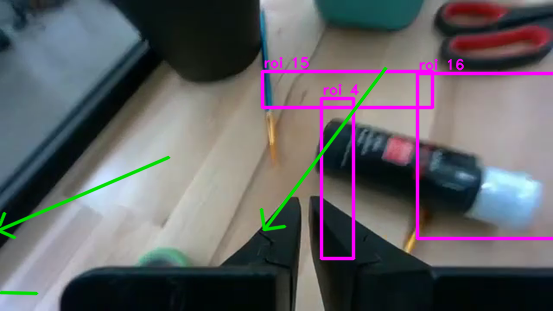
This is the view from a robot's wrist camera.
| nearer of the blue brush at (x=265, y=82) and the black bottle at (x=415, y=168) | The black bottle. |
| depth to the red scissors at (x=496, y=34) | 195 mm. |
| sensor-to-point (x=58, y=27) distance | 1600 mm. |
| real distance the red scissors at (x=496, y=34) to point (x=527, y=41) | 23 mm. |
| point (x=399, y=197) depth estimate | 143 mm. |
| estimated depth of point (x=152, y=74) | 245 mm. |
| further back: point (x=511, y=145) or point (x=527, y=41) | Point (x=527, y=41). |
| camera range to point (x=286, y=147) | 186 mm. |
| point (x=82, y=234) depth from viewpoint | 176 mm. |
